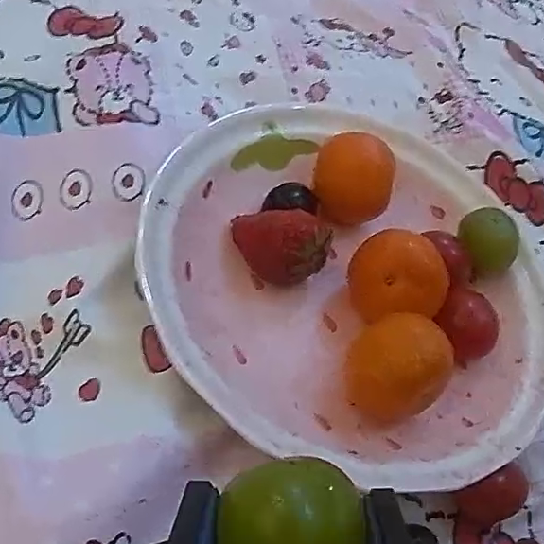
If the robot visits the small green fruit located at (x=488, y=238) first and then the large green fruit located at (x=289, y=530), which way does it travel between them, left or right?

left

If a depth image from this camera shows near things brighter, would the large green fruit located at (x=289, y=530) appear darker than the small green fruit located at (x=488, y=238)?

no

With x increasing rightward in the image, would sorting the list [the small green fruit located at (x=488, y=238), the dark grape located at (x=289, y=196)] by ascending x leave it unchanged?

no

If the image were displayed upside down on a monitor, which of the large green fruit located at (x=289, y=530) or the small green fruit located at (x=488, y=238) would a viewer see further down the screen?

the small green fruit

Suppose a depth sensor's output is colored so far things are bright and near things are dark. Which of the large green fruit located at (x=289, y=530) or the dark grape located at (x=289, y=196) shows up brighter?

the dark grape

